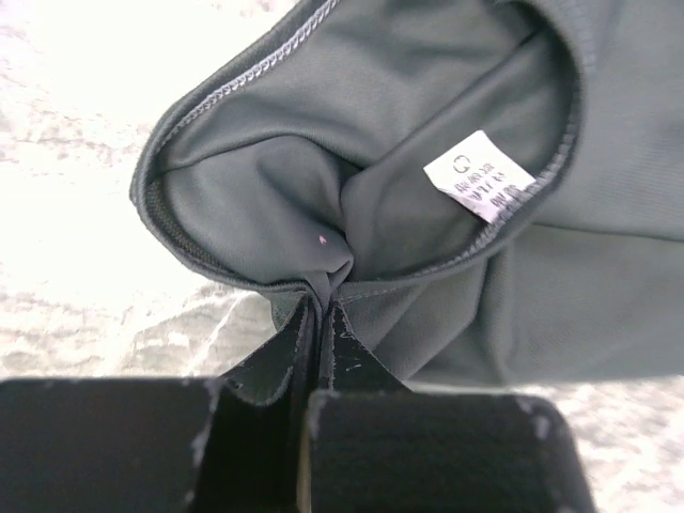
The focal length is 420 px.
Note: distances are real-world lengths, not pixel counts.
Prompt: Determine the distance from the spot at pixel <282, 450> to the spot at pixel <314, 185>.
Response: about 0.117 m

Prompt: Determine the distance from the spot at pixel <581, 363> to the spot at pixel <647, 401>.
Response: about 0.111 m

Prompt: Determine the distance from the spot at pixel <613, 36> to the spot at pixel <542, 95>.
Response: about 0.032 m

